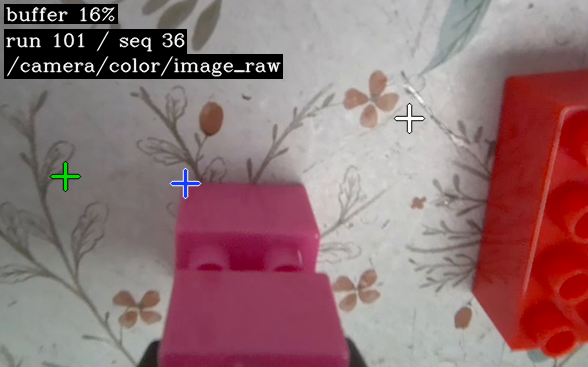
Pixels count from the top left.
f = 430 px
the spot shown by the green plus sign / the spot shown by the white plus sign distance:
83 mm.
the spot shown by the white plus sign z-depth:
106 mm.
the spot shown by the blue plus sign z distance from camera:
104 mm.
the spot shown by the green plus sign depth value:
100 mm.
